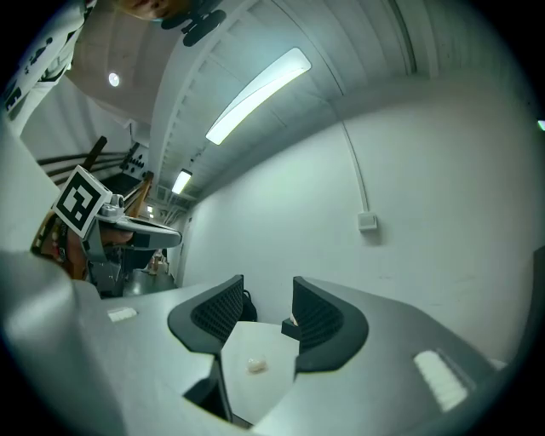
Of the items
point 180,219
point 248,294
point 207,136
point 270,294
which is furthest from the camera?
point 180,219

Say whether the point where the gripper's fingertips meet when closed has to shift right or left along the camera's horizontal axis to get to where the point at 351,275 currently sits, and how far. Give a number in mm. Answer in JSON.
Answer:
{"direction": "right", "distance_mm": 392}

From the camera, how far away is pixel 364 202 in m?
0.57

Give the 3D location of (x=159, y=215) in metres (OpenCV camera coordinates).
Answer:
(-5.522, 0.051, 5.253)

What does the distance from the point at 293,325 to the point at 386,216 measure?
0.67 metres

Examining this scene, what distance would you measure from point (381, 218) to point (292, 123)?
130.1cm

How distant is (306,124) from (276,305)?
1.53 meters

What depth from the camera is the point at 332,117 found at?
882 millimetres

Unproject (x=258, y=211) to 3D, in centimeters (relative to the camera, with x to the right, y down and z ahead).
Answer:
(-11.0, -2.9, 115.2)

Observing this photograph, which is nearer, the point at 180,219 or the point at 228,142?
the point at 228,142

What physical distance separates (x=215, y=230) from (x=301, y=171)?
133.7cm

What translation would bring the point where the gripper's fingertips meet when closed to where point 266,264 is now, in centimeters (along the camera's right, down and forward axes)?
(-2.6, 30.8, 79.5)

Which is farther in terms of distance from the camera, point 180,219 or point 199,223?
point 180,219

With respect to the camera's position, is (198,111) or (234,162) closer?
(198,111)

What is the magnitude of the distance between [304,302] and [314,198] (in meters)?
0.78

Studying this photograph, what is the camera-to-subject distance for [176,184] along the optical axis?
2.19 metres

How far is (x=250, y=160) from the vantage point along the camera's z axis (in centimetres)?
161.4

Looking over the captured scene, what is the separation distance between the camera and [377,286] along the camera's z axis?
16.76 inches

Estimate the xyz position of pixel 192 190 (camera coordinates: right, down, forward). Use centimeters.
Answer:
(-203.9, -64.5, 305.5)

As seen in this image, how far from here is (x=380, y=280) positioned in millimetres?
427

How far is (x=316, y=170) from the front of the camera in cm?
85.3

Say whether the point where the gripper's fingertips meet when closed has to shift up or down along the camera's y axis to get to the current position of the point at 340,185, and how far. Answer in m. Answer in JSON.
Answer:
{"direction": "up", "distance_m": 0.230}

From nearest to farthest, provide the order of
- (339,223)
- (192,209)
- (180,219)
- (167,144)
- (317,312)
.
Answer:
(317,312)
(339,223)
(167,144)
(192,209)
(180,219)

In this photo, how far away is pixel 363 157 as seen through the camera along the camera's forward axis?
638 mm

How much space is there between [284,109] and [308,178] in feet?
2.91

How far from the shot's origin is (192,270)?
6.383 ft

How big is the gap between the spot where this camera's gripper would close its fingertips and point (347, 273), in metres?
0.62
